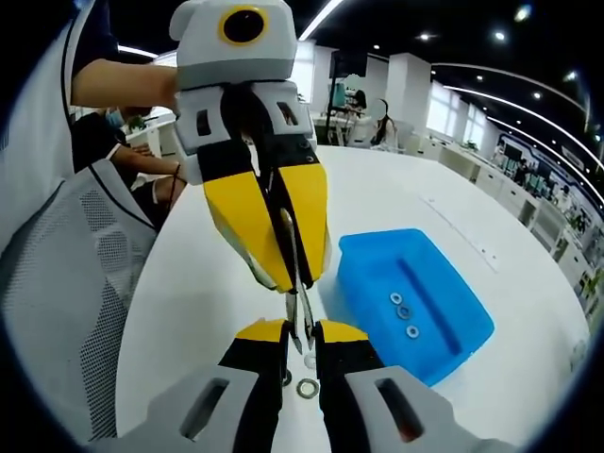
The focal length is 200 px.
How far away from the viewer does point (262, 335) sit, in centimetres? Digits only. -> 8.0
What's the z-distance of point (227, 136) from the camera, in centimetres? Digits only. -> 7.9
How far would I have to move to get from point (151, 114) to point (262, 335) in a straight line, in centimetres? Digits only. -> 506.6
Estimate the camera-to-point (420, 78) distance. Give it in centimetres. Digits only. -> 271.5
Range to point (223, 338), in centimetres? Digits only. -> 15.5
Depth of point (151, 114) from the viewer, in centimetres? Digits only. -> 284.7
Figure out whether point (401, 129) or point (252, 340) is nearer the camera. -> point (252, 340)
